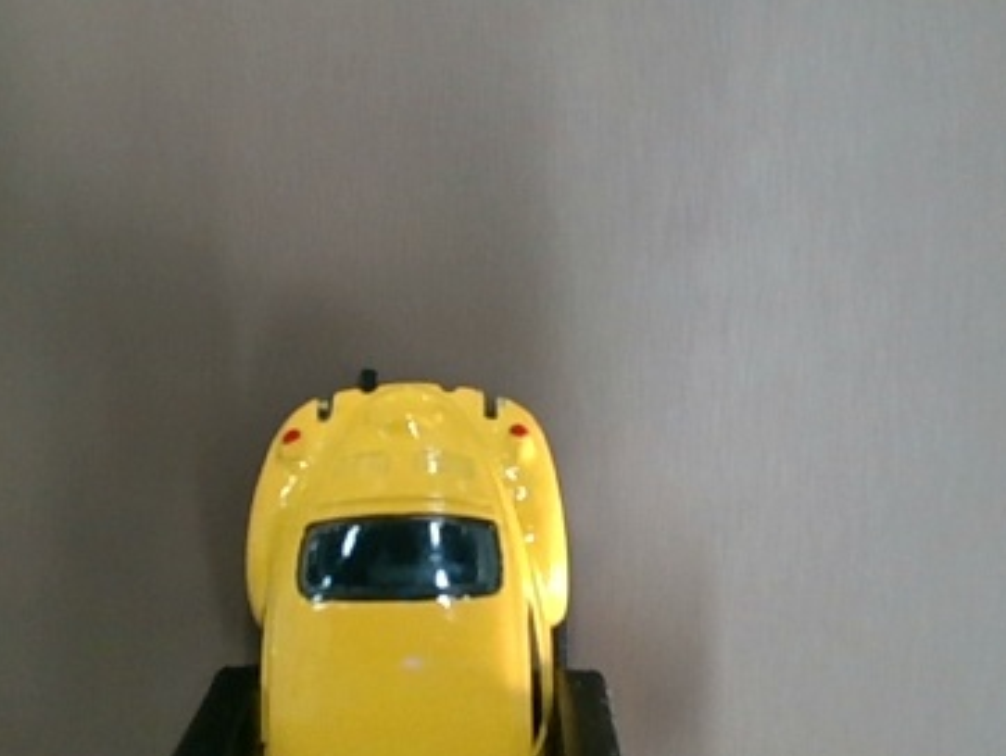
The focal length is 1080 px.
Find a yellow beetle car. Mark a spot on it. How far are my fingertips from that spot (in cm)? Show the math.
Where the fingertips would meet: at (407, 727), depth ≈ 16.4 cm
Yellow beetle car: at (407, 518), depth ≈ 13.8 cm
Forward = object depth - fingertip depth = 13.8 - 16.4 = -2.6 cm
Right of the fingertips ≈ 0.2 cm
Down from the fingertips ≈ -3.7 cm
Total distance = √(forward² + right² + down²) = √((-2.6)² + 0.2² + (-3.7)²) = 4.5 cm
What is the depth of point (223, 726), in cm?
14.2
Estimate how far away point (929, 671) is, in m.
0.169
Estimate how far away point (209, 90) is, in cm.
16.8
